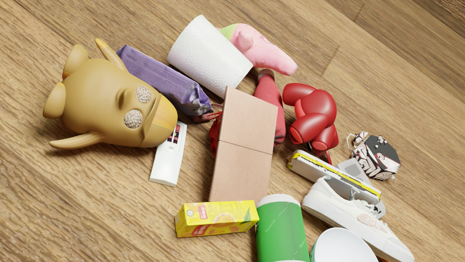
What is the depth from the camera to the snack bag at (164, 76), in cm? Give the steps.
Edge pixels: (122, 46), (209, 113)
True size parallel to the image plane ≈ 21.7 cm
Size in pixels = √((209 − 122)² + (113 − 46)²) = 110 px
Focal length ≈ 330 px
Distance = focal length × true size / size in pixels = 330 × 21.7 / 110 = 65.1 cm
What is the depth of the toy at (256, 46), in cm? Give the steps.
Edge pixels: (226, 26), (289, 75)
True size parallel to the image plane ≈ 20.0 cm
Size in pixels = √((289 − 226)² + (75 − 26)²) = 80 px
Distance = focal length × true size / size in pixels = 330 × 20.0 / 80 = 82.5 cm
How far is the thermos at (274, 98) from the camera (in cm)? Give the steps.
Edge pixels: (259, 71), (283, 141)
True size parallel to the image plane ≈ 17.7 cm
Size in pixels = √((283 − 259)² + (141 − 71)²) = 74 px
Distance = focal length × true size / size in pixels = 330 × 17.7 / 74 = 78.9 cm
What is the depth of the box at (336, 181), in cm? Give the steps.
Edge pixels: (290, 156), (378, 202)
True size parallel to the image plane ≈ 21.9 cm
Size in pixels = √((378 − 290)² + (202 − 156)²) = 99 px
Distance = focal length × true size / size in pixels = 330 × 21.9 / 99 = 73.0 cm
